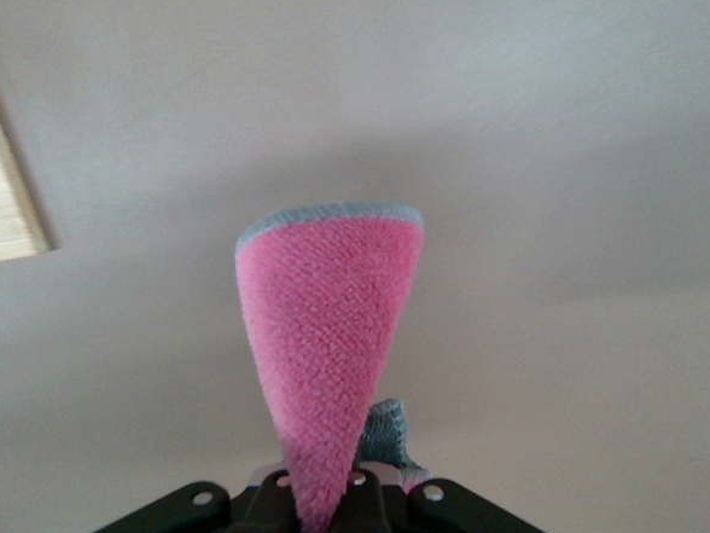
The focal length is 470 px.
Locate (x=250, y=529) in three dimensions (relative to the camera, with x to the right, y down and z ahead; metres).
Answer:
(-0.021, 0.052, 0.092)

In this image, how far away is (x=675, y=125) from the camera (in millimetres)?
347

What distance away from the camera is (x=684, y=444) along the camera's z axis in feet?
1.410

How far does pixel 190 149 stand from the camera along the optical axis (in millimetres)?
419

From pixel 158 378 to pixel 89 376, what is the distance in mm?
85

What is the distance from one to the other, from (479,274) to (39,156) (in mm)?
427

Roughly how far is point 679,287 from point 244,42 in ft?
1.360

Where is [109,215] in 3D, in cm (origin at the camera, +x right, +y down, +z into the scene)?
(-23.8, -4.9, 45.5)

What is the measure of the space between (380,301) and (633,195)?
323 mm

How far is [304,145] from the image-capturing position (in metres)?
0.401

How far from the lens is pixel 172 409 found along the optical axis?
0.520 meters

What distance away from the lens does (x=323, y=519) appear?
0.110m

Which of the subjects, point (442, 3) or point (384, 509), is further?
point (442, 3)

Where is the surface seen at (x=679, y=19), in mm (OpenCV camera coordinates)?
(231, -175, 326)

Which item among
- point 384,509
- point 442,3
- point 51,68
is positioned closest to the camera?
point 384,509

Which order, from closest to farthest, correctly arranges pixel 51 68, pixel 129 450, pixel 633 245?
1. pixel 633 245
2. pixel 51 68
3. pixel 129 450

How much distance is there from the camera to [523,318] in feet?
1.370

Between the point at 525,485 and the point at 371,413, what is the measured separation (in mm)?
371

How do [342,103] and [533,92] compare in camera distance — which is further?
[342,103]

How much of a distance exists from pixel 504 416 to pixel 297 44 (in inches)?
15.18

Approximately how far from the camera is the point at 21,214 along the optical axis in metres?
0.452

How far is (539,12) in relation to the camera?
1.113 ft

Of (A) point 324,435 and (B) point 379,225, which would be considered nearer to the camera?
(A) point 324,435
